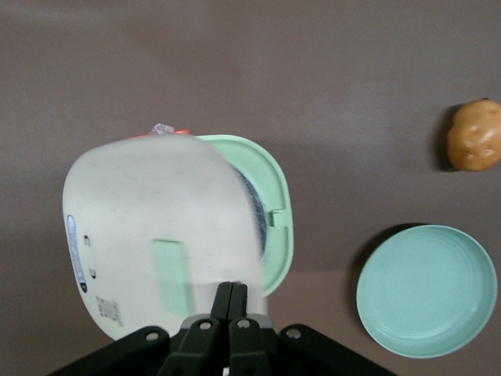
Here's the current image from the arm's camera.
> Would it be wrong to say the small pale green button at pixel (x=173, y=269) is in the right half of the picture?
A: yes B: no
A: yes
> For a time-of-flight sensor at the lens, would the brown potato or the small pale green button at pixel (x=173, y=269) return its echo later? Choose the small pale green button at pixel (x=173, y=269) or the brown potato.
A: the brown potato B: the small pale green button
A: the brown potato
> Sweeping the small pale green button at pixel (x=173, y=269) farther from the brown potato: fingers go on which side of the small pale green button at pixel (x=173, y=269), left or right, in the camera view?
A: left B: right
B: right
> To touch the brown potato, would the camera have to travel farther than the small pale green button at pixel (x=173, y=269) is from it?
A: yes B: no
A: yes
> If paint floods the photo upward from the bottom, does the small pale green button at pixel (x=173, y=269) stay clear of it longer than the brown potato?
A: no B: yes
A: no
